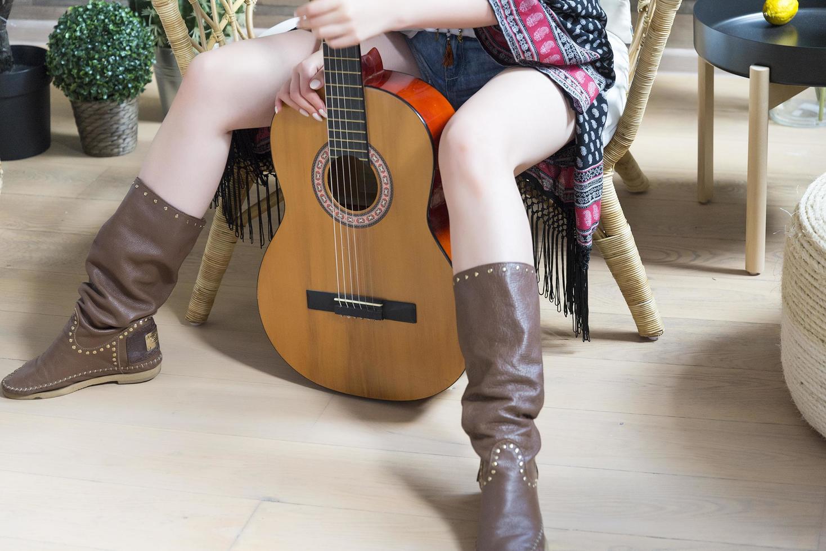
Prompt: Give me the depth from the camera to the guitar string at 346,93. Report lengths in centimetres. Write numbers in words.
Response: Two hundred thirty-one centimetres.

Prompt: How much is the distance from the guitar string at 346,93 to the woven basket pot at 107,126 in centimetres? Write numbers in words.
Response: One hundred forty-one centimetres.

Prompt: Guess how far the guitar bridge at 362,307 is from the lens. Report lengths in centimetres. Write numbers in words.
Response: Two hundred forty-four centimetres.

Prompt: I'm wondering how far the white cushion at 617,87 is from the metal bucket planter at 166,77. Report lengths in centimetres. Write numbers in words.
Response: One hundred fifty-seven centimetres.

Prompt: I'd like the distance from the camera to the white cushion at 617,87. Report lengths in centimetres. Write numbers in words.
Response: Two hundred fifty-seven centimetres.

